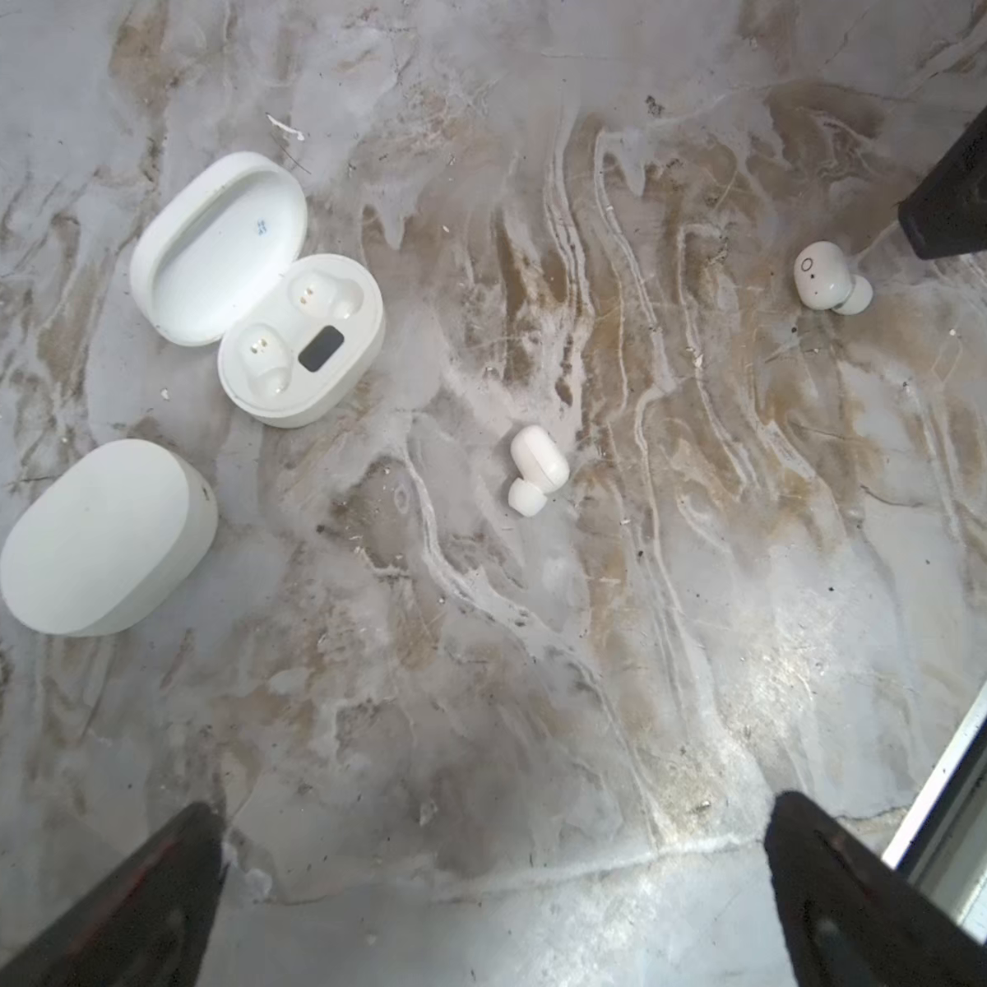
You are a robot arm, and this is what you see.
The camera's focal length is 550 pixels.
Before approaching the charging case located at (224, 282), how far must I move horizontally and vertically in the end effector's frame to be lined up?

82 mm to the left / 72 mm up

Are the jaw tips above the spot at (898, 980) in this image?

yes

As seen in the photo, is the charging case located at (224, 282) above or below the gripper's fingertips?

above

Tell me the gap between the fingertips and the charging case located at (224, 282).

169 mm

